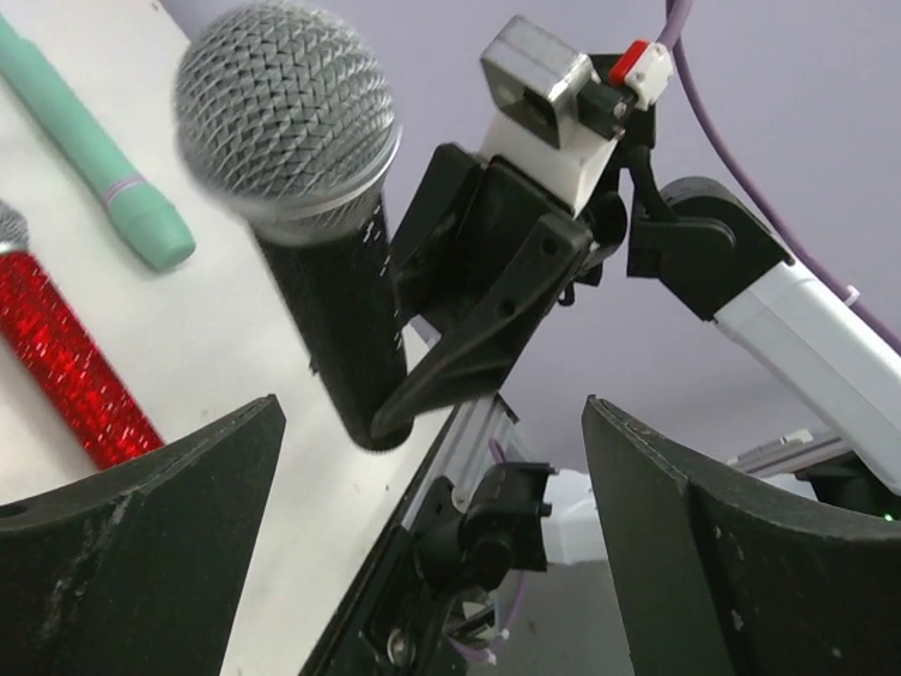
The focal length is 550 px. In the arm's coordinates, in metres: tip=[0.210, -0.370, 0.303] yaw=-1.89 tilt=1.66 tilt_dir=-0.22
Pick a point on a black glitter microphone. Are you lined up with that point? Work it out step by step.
Black glitter microphone: pixel (289, 133)
Spot straight below the gripper: (30, 661)
Offset right in the image ≈ -0.070 m, ignoring height (the point only appears right of the landing spot because of the viewpoint)
Offset up in the image ≈ 0.019 m
Image right, in the arm's axes = (cos(yaw), sin(yaw)) = (cos(-1.89), sin(-1.89)) = (-0.314, -0.949)
Image up, in the arm's axes = (-sin(yaw), cos(yaw)) = (0.949, -0.314)
Move = offset right × image right + offset up × image up = -0.070 × (-0.314, -0.949) + 0.019 × (0.949, -0.314) = (0.040, 0.060) m
Goal = tip + move = (0.210, -0.370) + (0.040, 0.060) = (0.250, -0.310) m
Length of the move = √(0.040² + 0.060²) = 0.072 m
Lined up (within 0.02 m)? 0.072 ≥ 0.02, so no
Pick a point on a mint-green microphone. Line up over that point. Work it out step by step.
Mint-green microphone: pixel (145, 218)
Spot straight below the gripper: (30, 661)
Offset right in the image ≈ -0.086 m, ignoring height (the point only appears right of the landing spot because of the viewpoint)
Offset up in the image ≈ 0.281 m
Image right, in the arm's axes = (cos(yaw), sin(yaw)) = (cos(-1.89), sin(-1.89)) = (-0.314, -0.949)
Image up, in the arm's axes = (-sin(yaw), cos(yaw)) = (0.949, -0.314)
Move = offset right × image right + offset up × image up = -0.086 × (-0.314, -0.949) + 0.281 × (0.949, -0.314) = (0.294, -0.007) m
Goal = tip + move = (0.210, -0.370) + (0.294, -0.007) = (0.504, -0.377) m
Length of the move = √(0.294² + (-0.007)²) = 0.294 m
Already lined up (within 0.02 m)? 0.294 ≥ 0.02, so no
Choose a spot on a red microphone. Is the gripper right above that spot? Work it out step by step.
Red microphone: pixel (42, 330)
Spot straight below the gripper: (30, 661)
Offset right in the image ≈ -0.090 m, ignoring height (the point only appears right of the landing spot because of the viewpoint)
Offset up in the image ≈ 0.149 m
Image right, in the arm's axes = (cos(yaw), sin(yaw)) = (cos(-1.89), sin(-1.89)) = (-0.314, -0.949)
Image up, in the arm's axes = (-sin(yaw), cos(yaw)) = (0.949, -0.314)
Move = offset right × image right + offset up × image up = -0.090 × (-0.314, -0.949) + 0.149 × (0.949, -0.314) = (0.170, 0.039) m
Goal = tip + move = (0.210, -0.370) + (0.170, 0.039) = (0.380, -0.331) m
Length of the move = √(0.170² + 0.039²) = 0.174 m
Lined up (within 0.02 m)? 0.174 ≥ 0.02, so no
